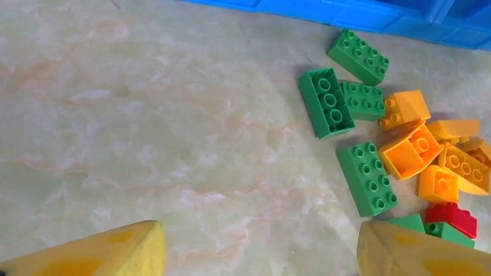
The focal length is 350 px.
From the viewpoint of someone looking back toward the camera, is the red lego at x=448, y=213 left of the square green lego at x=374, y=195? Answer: yes
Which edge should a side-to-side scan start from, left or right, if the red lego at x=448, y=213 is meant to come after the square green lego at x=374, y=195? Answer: left
